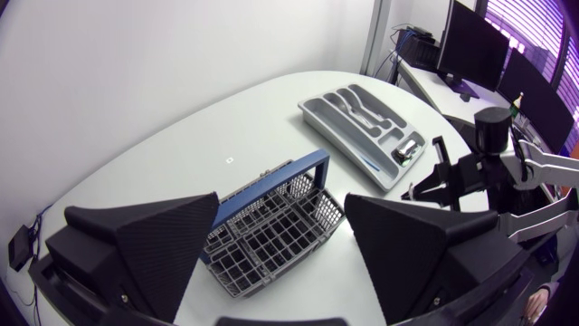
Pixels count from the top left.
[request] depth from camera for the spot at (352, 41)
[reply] 1.057 meters
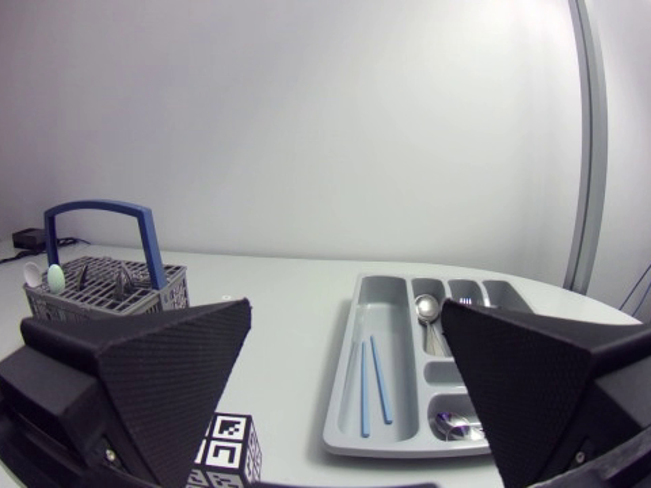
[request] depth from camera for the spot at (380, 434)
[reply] 0.259 meters
